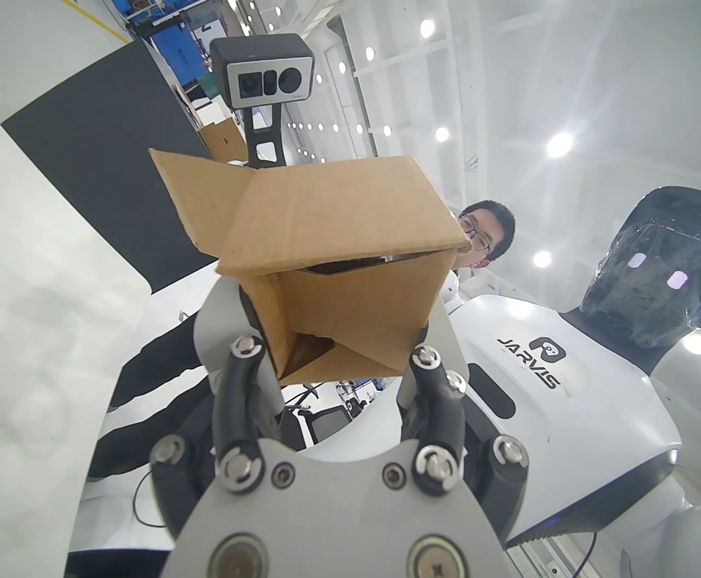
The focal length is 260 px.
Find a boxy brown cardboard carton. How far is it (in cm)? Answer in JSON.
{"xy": [303, 235], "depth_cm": 8.4}
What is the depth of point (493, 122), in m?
3.749
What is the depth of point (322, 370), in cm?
12.9
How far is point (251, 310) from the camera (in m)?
0.093
